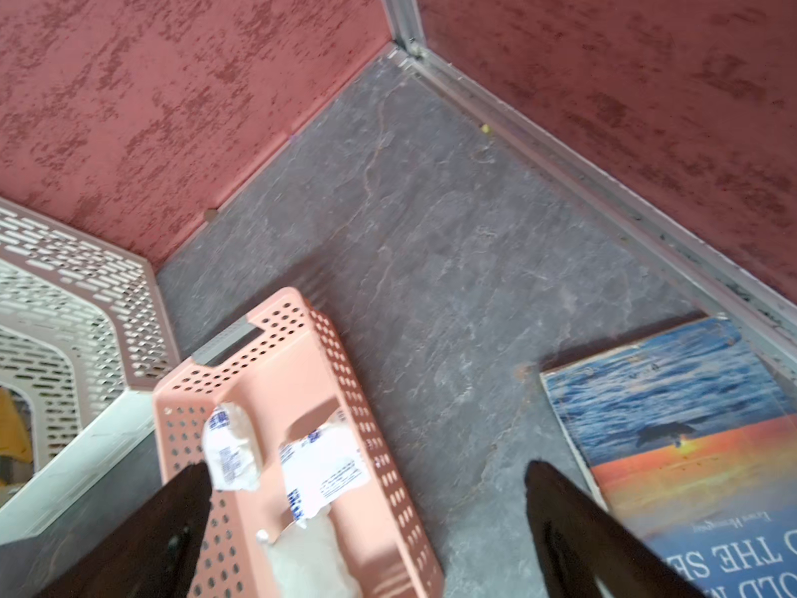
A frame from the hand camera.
How far apart are the fingertips and the blue book at pixel x=696, y=413?
30.0 cm
How far apart are the fingertips and the pink basket at pixel x=282, y=321?
29.7 cm
